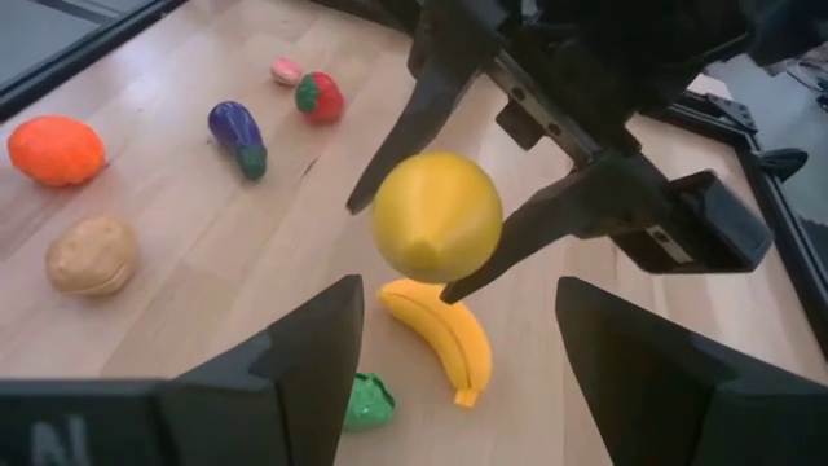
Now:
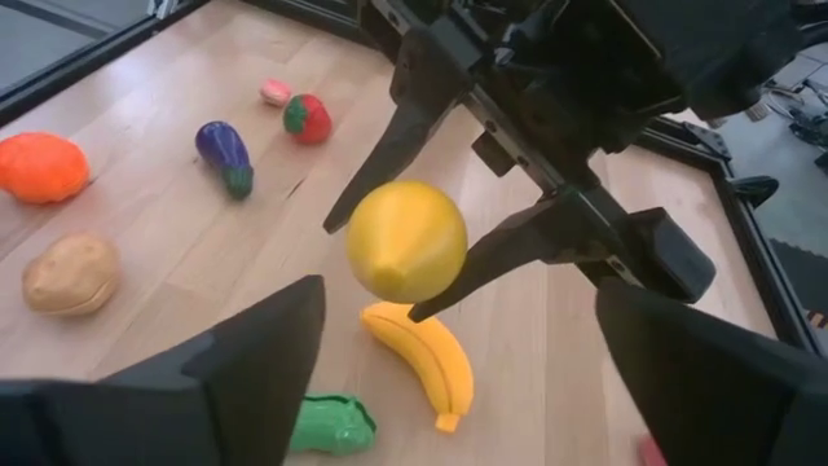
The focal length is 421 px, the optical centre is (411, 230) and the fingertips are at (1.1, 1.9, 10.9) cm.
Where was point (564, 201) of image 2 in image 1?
[601, 169]
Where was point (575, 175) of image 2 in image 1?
[611, 141]
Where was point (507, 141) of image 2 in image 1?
[537, 108]
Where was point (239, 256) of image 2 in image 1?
[255, 237]
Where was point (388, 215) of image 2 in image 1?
[419, 188]
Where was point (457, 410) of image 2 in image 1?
[475, 387]
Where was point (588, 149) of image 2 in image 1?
[624, 112]
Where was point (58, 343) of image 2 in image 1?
[82, 322]
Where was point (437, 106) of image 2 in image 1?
[461, 74]
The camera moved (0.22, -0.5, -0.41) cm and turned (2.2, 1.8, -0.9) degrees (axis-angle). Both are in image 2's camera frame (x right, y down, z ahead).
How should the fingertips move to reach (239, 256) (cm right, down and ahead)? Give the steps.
Match in image 1: (255, 237)
Lens distortion: small
Without the rotation = (255, 237) rotated by (-2.2, -1.8, 0.9) degrees = (239, 251)
Shift in y = 251 − 256 = -5 px, too small to triangulate
Estimated depth ≈ 31.4 cm
Right of the camera = (x − centre x) × depth / focal length = (239 − 411) × 31.4 / 421 = -12.8 cm
Down from the camera = (y − centre y) × depth / focal length = (256 − 230) × 31.4 / 421 = 1.9 cm
Offset = (right, down, depth) − fingertips = (-12.8, 1.9, 31.4) − (1.1, 1.9, 10.9) = (-13.9, 0.0, 20.5) cm
Between the fingers? no
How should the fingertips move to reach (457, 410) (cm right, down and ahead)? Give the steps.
Match in image 1: (475, 387)
Lens distortion: small
Without the rotation = (475, 387) rotated by (-2.2, -1.8, 0.9) degrees = (460, 406)
Shift in y = 406 − 410 = -4 px, too small to triangulate
Estimated depth ≈ 26.3 cm
Right of the camera ≈ 2.9 cm
Down from the camera ≈ 11.4 cm
Offset = (right, down, depth) − fingertips = (2.9, 11.4, 26.3) − (1.1, 1.9, 10.9) = (1.8, 9.5, 15.4) cm
Between the fingers? no
